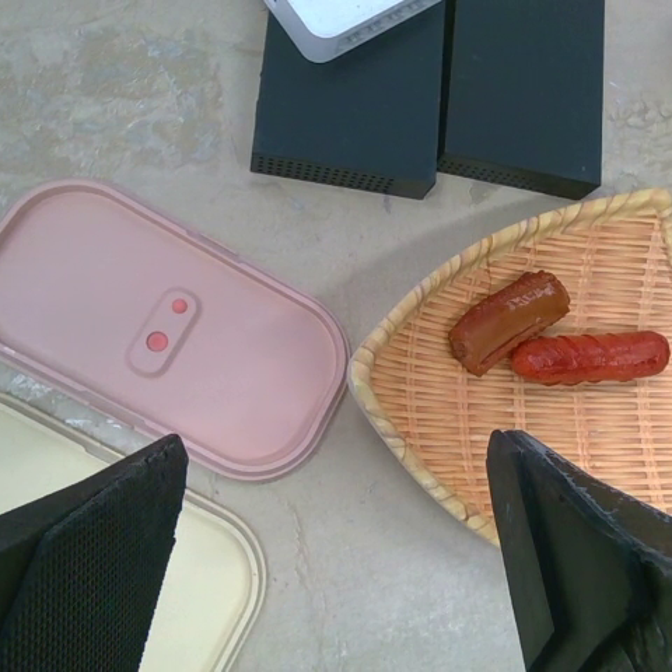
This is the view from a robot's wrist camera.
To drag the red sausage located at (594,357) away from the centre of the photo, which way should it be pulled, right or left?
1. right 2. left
1
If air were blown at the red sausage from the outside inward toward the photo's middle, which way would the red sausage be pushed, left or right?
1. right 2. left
2
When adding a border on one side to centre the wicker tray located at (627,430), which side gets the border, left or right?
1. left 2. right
2
